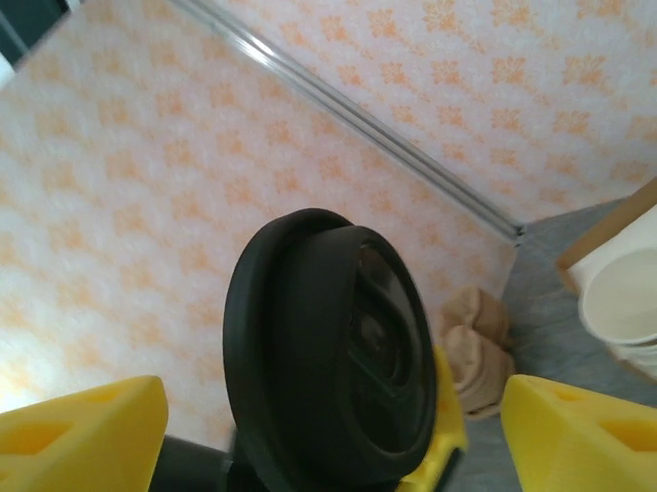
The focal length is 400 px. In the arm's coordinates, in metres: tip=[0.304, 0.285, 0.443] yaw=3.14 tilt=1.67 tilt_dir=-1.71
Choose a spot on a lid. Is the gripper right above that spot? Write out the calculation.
Lid: pixel (329, 379)
Spot straight below the gripper: (334, 393)
Offset right in the image ≈ 0.006 m
Offset up in the image ≈ -0.006 m, after correcting for the viewing angle (in raw pixels, the point is above the landing spot)
Image right, in the arm's axes = (cos(yaw), sin(yaw)) = (cos(3.14), sin(3.14)) = (-1.000, 0.002)
Image up, in the arm's axes = (-sin(yaw), cos(yaw)) = (-0.002, -1.000)
Move = offset right × image right + offset up × image up = 0.006 × (-1.000, 0.002) + (-0.006) × (-0.002, -1.000) = (-0.006, 0.006) m
New position = tip + move = (0.304, 0.285) + (-0.006, 0.006) = (0.298, 0.291) m
Distance to move = √((-0.006)² + 0.006²) = 0.008 m
Lined up (within 0.02 m)? 0.008 < 0.02, so yes
